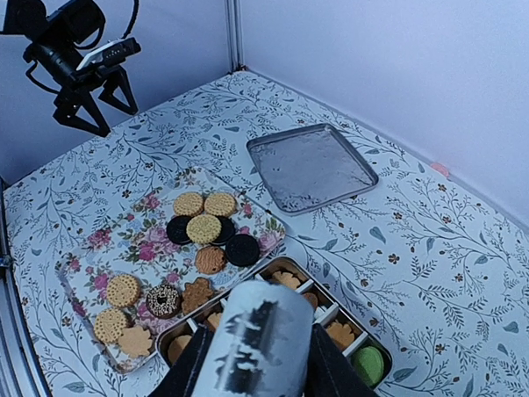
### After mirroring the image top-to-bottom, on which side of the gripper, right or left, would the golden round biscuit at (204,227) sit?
Left

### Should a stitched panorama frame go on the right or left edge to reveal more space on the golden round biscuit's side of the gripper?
Left

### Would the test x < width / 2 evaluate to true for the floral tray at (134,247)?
Yes

